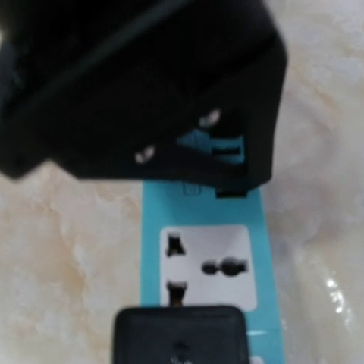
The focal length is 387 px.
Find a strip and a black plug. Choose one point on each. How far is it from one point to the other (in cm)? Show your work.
Strip: at (193, 209), depth: about 15.1 cm
Black plug: at (180, 333), depth: about 6.7 cm
Gap in the image plane: about 1.8 cm
Depth gap = 15.1 - 6.7 = 8.4 cm
Straight-line distance = sqrt(gap in the image plane^2 + depth gap^2) = sqrt(1.8^2 + 8.4^2) = 8.6 cm
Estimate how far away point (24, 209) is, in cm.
18.8
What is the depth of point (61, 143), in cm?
7.5
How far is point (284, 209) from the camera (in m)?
0.185
